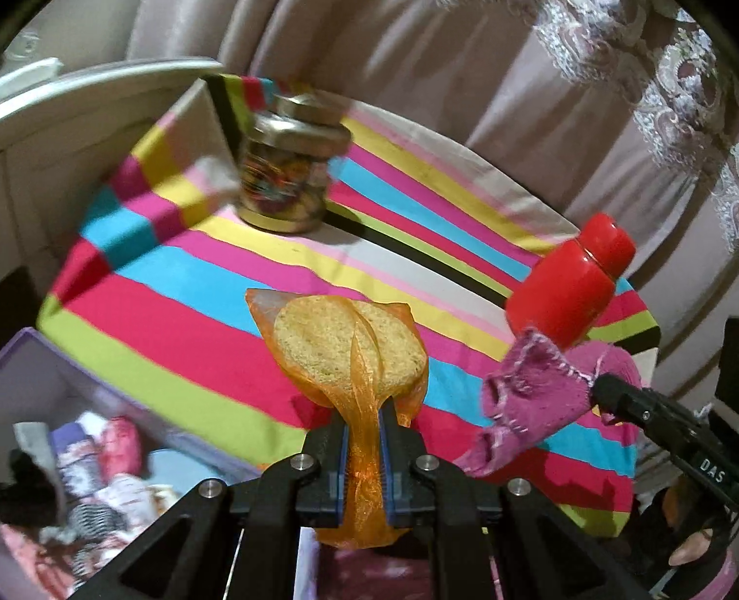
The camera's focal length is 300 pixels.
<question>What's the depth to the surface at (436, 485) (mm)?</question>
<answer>66</answer>
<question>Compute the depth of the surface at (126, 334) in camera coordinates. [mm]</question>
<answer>191</answer>
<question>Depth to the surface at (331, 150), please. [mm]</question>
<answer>322</answer>
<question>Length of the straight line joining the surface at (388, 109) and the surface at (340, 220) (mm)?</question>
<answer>293</answer>
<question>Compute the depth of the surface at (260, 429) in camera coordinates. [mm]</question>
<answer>190</answer>
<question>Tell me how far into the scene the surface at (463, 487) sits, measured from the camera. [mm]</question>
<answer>64</answer>
